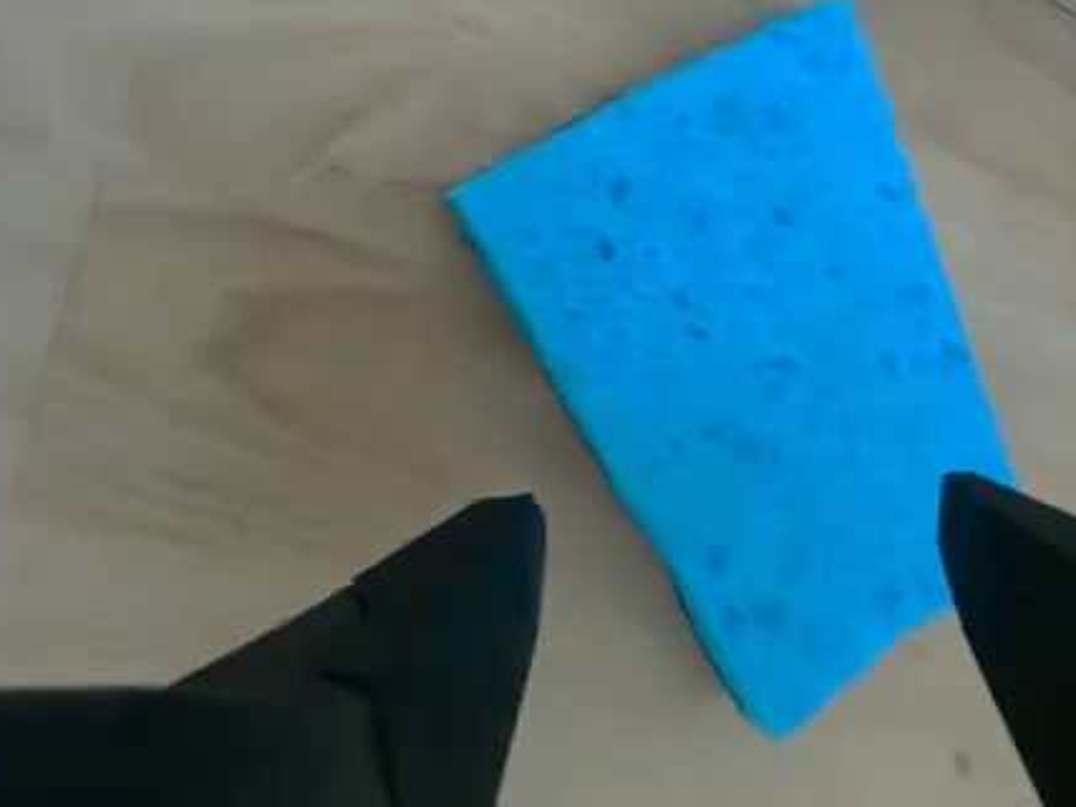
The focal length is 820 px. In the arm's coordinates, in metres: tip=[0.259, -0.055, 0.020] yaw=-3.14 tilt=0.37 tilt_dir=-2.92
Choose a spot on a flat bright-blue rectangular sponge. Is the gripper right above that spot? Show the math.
Flat bright-blue rectangular sponge: pixel (734, 336)
Where the gripper would land: (686, 458)
Gap right in the image ≈ 0.008 m
Gap up in the image ≈ 0.019 m
Image right, in the arm's axes = (cos(yaw), sin(yaw)) = (cos(-3.14), sin(-3.14)) = (-1.000, -0.002)
Image up, in the arm's axes = (-sin(yaw), cos(yaw)) = (0.002, -1.000)
Move = gap right × image right + gap up × image up = 0.008 × (-1.000, -0.002) + 0.019 × (0.002, -1.000) = (-0.008, -0.019) m
Target = tip + move = (0.259, -0.055) + (-0.008, -0.019) = (0.251, -0.074) m
Length of the move = √((-0.008)² + (-0.019)²) = 0.021 m
Lined up (within 0.02 m)? 0.021 ≥ 0.02, so no
